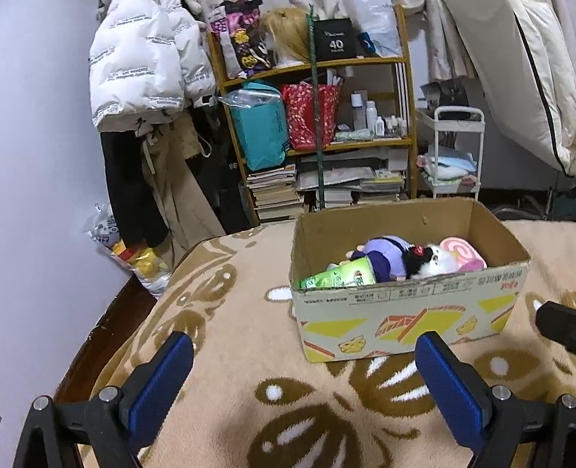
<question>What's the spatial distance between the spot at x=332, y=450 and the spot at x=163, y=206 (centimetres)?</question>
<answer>About 102.7 cm</answer>
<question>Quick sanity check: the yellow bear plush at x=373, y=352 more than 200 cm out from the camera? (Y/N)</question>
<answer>No yellow bear plush in view, so I can't say.</answer>
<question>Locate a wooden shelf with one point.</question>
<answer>x=369, y=144</answer>
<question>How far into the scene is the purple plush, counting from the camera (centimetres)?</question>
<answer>About 30.2 cm</answer>
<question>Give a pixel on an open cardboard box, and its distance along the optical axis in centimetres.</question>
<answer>x=408, y=318, 23.5 cm</answer>
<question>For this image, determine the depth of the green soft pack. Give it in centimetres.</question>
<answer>About 26.1 cm</answer>
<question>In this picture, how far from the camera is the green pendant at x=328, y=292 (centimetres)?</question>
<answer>I can't spot any green pendant.</answer>
